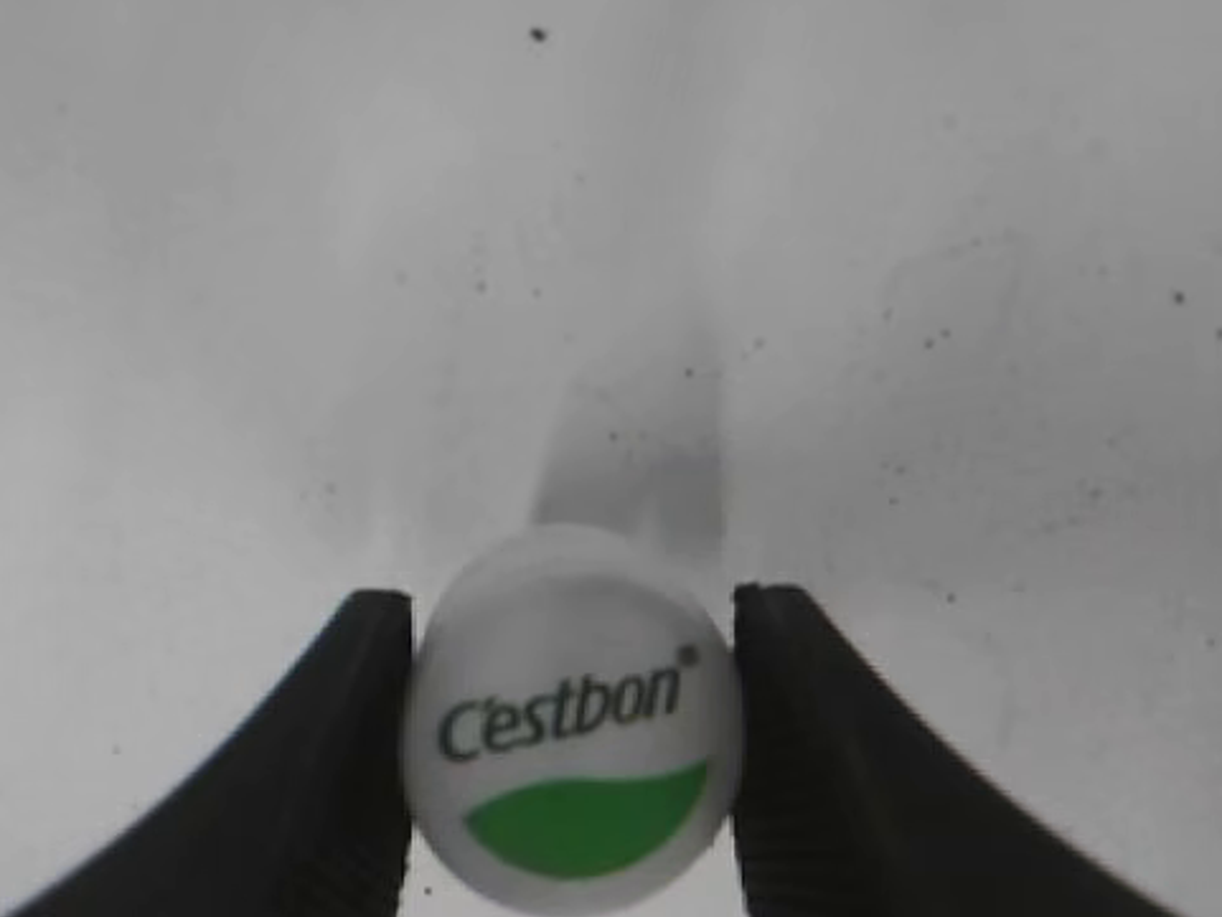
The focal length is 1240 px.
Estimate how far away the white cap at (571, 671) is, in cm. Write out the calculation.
Real size ≈ 3.4 cm
Edges: (571, 524), (571, 915)
Size in pixels = 915 - 524 = 391 px
Distance from the camera = focal length × real size / size in pixels = 1240 × 3.4 / 391 = 10.8 cm
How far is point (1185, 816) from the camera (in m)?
0.129
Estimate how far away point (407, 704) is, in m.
0.107
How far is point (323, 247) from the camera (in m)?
0.117
